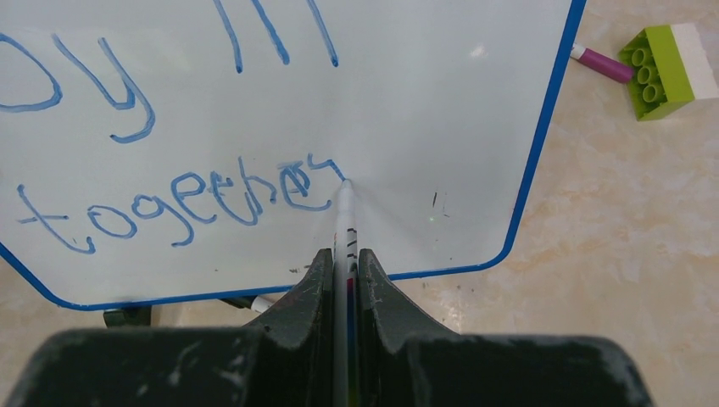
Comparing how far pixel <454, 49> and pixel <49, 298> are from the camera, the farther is pixel <49, 298>.
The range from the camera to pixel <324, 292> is 9.5 centimetres.
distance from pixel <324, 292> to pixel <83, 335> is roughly 6.4 centimetres
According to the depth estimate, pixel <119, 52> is 14.5 centimetres from the camera.
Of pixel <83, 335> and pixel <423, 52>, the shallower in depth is pixel <83, 335>.
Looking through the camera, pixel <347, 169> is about 18.7 centimetres away.
